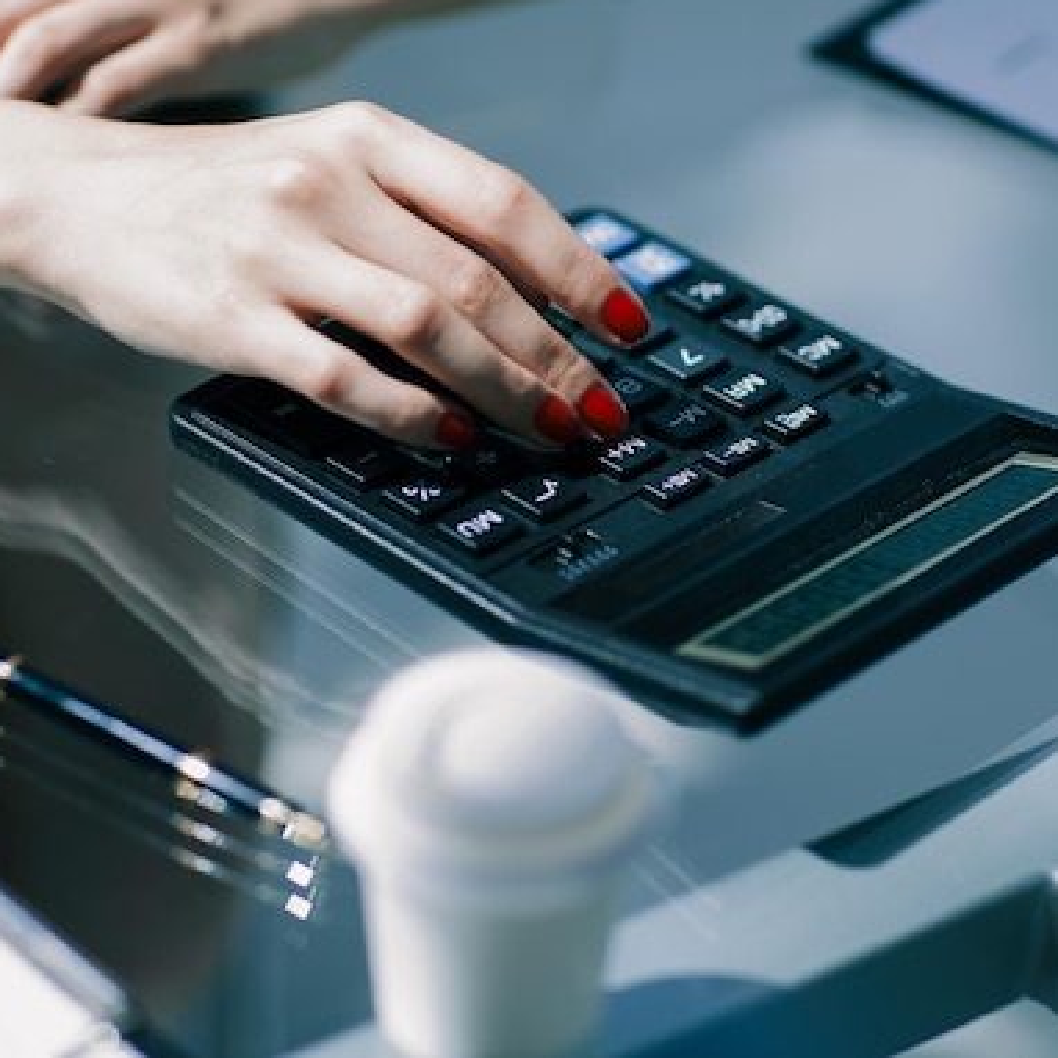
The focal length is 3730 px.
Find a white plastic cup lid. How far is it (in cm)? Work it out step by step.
Position in the image: (488, 771)
Opposite edges: (333, 774), (646, 768)
Size in the image = sqrt((646 - 333)^2 + (774 - 768)^2) = 313 px
Real size: about 6.1 cm
Distance from the camera = focal length * real size / size in the image = 3730 * 6.1 / 313 = 72.7 cm
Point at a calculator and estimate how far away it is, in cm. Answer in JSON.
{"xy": [702, 499], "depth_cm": 93.5}
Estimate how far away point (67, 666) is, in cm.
94.0
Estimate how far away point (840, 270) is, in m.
1.118
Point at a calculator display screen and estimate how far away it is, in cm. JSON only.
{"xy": [882, 563], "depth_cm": 91.0}
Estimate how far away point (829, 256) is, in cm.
112.5
